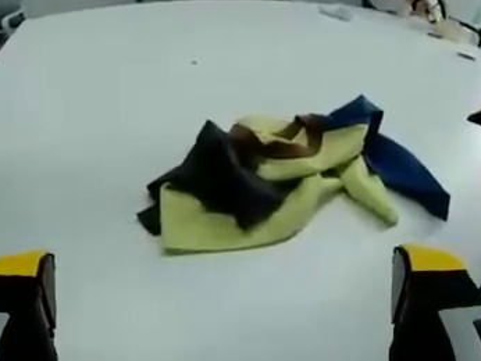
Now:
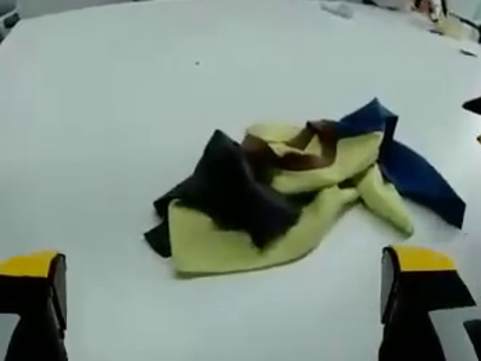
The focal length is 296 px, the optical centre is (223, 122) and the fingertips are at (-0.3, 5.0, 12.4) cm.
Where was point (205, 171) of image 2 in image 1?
[195, 158]
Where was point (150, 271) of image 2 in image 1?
[140, 249]
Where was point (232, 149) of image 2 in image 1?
[221, 138]
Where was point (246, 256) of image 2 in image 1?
[231, 236]
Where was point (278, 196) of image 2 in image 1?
[263, 183]
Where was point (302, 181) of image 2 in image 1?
[286, 169]
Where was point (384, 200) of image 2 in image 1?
[368, 191]
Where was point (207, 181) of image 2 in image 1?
[196, 167]
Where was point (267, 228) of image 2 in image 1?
[251, 211]
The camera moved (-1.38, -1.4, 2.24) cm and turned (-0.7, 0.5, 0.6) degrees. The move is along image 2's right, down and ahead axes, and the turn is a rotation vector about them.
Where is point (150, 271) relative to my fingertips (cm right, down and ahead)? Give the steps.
In image 1: (140, 249)
Lens distortion: too large to triangulate
Depth ≈ 22.5 cm
Right of the camera ≈ -6.2 cm
Down from the camera ≈ 12.8 cm
Offset = (right, down, depth) − fingertips = (-6.2, 12.8, 22.5) − (-0.3, 5.0, 12.4) = (-5.9, 7.8, 10.1) cm
Would closing now pinch that exact spot? no
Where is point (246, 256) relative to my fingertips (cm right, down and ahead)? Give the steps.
In image 1: (231, 236)
Lens distortion: too large to triangulate
Depth ≈ 24.2 cm
Right of the camera ≈ 2.0 cm
Down from the camera ≈ 11.8 cm
Offset = (right, down, depth) − fingertips = (2.0, 11.8, 24.2) − (-0.3, 5.0, 12.4) = (2.3, 6.8, 11.8) cm
Would closing now pinch that exact spot? no
